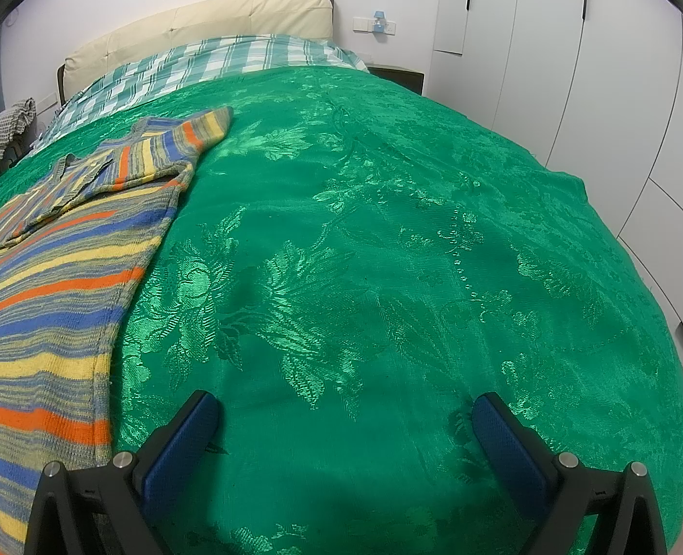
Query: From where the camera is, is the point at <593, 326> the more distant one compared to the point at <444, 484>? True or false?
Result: True.
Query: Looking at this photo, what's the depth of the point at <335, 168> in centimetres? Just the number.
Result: 19.0
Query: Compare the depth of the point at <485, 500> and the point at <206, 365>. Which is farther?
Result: point at <206, 365>
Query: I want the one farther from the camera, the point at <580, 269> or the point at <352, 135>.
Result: point at <352, 135>
